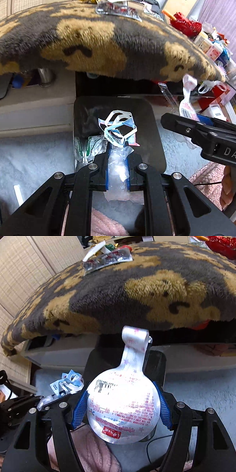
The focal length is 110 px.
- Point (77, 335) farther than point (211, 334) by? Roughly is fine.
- 13 centimeters
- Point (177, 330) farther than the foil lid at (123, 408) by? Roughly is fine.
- 17 centimeters
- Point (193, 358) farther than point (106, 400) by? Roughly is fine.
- 24 centimeters
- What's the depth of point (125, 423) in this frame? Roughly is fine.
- 8 centimeters
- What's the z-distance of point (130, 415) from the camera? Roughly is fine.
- 8 centimeters
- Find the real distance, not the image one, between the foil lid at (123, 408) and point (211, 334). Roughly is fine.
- 30 centimeters
